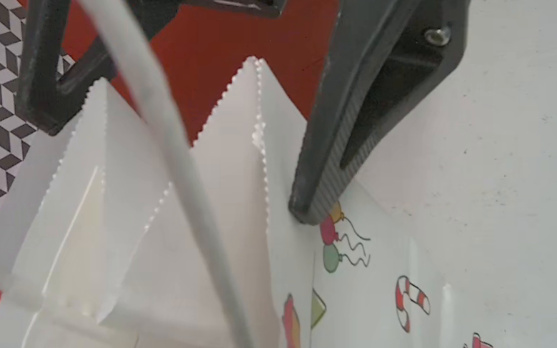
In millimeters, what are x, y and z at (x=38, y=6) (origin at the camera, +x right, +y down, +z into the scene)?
(-76, -50, 148)

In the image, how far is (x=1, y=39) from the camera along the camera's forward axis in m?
0.652

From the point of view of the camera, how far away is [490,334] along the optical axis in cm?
29.3

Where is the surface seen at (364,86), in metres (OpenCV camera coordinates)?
(0.021, -0.020, 0.116)

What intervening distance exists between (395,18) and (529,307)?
259mm

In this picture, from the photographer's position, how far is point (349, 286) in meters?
0.154

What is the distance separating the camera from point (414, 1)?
0.360 feet

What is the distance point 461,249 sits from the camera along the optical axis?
0.338 meters

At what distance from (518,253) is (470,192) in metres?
0.050

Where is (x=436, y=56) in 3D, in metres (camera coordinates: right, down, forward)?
(0.046, -0.032, 0.140)

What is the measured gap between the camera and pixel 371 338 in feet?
0.527

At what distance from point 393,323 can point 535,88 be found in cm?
26.8

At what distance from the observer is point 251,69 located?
0.441 feet

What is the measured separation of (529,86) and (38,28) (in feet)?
1.143

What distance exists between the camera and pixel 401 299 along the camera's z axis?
0.622 feet

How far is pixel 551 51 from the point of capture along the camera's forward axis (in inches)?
14.75

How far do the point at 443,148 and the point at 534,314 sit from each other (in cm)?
12.5
